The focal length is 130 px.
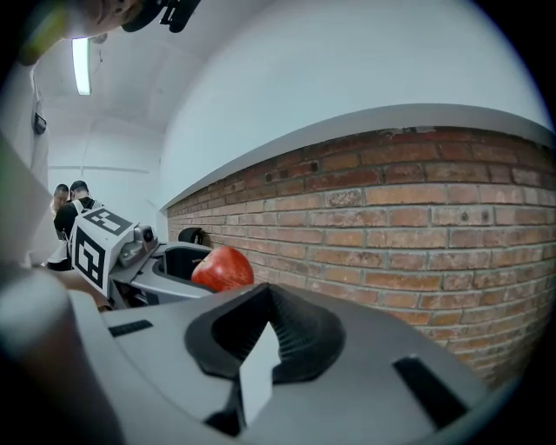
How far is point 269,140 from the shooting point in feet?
1.09

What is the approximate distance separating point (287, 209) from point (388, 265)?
14.31 inches

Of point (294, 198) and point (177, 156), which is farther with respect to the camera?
point (177, 156)

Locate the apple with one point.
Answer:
(223, 269)

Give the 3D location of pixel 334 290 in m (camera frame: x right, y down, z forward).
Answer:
(0.191, 0.221, 0.371)

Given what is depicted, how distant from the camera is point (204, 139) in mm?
575

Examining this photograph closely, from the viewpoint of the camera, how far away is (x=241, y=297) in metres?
0.08

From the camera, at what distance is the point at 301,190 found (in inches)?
17.00

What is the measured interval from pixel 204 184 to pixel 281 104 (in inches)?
24.33

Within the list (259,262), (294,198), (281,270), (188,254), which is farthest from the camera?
(259,262)

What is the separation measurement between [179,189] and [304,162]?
3.080 ft

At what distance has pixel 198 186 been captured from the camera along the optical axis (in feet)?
2.40

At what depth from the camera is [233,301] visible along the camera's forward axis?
0.07m

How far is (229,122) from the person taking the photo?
17.36 inches

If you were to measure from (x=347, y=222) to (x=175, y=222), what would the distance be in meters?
1.85

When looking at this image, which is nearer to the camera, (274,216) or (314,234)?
(314,234)

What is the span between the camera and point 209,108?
562mm

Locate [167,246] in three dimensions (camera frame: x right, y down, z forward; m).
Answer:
(-0.161, 0.037, 0.162)
